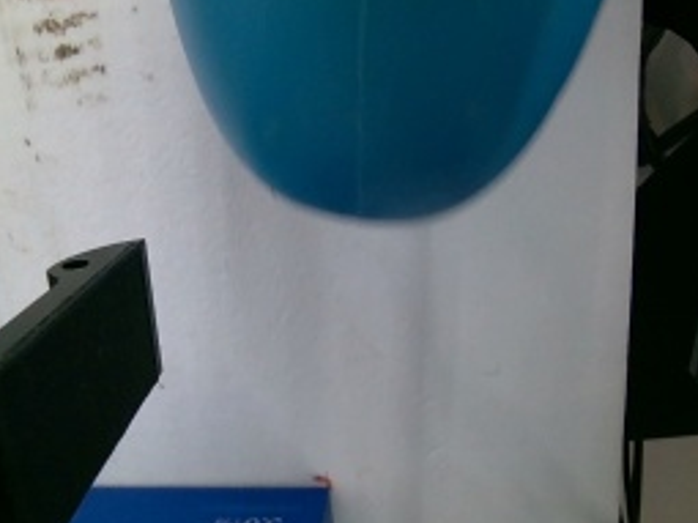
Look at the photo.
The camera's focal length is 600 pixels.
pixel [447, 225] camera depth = 261 millimetres
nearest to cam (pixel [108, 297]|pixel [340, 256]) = pixel [108, 297]
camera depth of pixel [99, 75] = 257 millimetres
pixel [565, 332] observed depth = 268 millimetres
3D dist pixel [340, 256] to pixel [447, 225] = 50 millimetres
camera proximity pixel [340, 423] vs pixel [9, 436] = pixel [9, 436]
